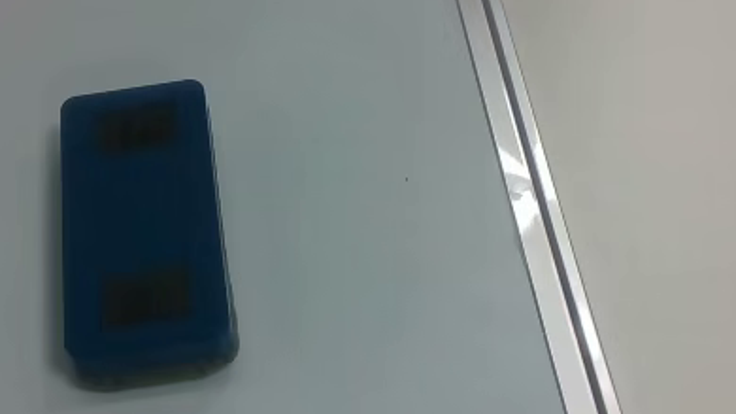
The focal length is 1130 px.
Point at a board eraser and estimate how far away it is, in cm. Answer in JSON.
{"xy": [150, 316], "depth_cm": 37.8}
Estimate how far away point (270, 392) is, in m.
0.384
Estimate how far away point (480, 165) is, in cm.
43.3
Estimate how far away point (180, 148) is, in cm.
41.8
